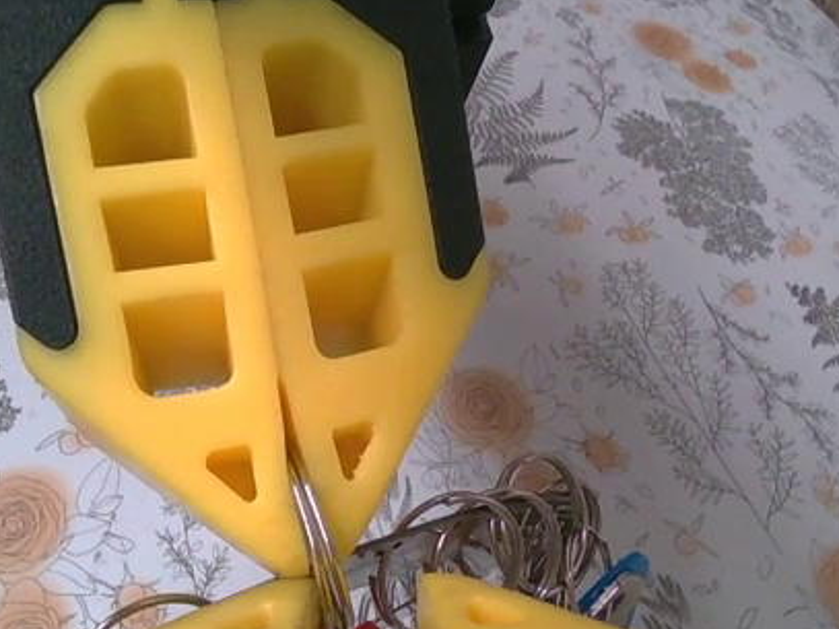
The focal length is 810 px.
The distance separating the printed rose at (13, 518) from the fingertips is 9.7 inches.
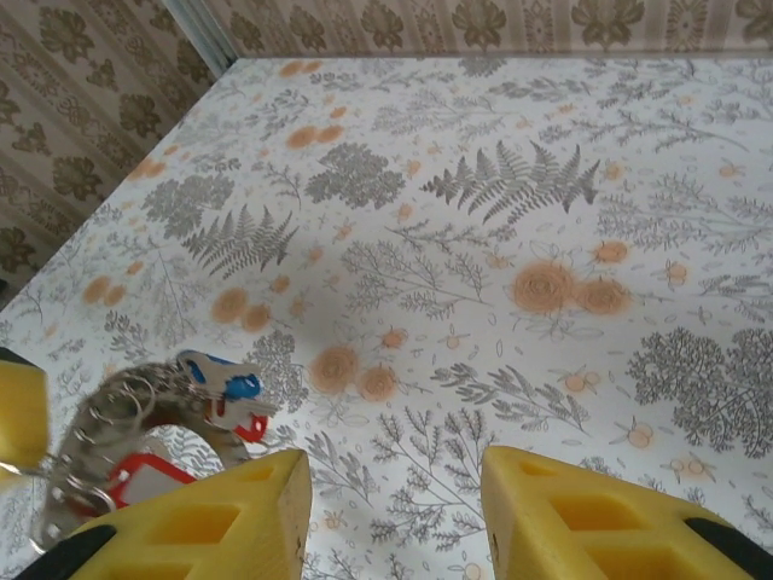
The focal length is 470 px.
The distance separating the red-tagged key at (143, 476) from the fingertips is 4.6 inches.
